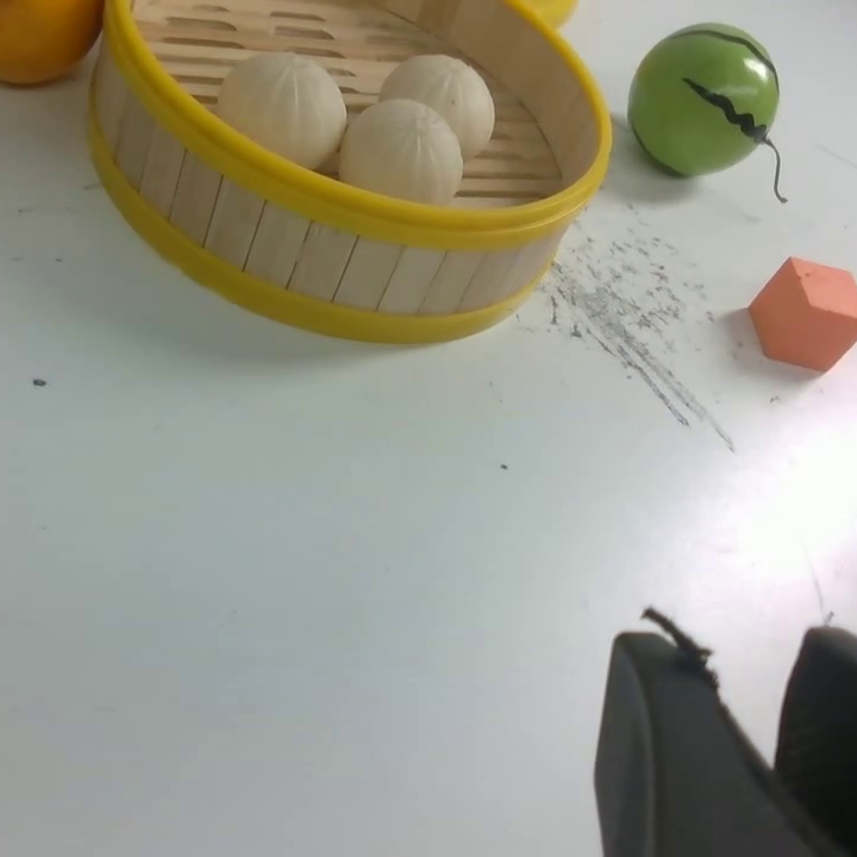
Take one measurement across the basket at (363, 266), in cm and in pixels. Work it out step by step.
True span ≈ 21.3 cm
Opposite edges: (98, 171), (605, 171)
Apparent span = 605 - 98 = 507 px
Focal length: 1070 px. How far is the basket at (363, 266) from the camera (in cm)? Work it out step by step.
Depth = focal length · true span / apparent span = 1070 · 21.3 / 507 = 45.0 cm
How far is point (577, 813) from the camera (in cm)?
34.0
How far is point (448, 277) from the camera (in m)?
0.425
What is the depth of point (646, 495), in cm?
43.8
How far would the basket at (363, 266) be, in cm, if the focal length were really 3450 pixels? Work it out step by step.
Depth = focal length · true span / apparent span = 3450 · 21.3 / 507 = 144.9 cm
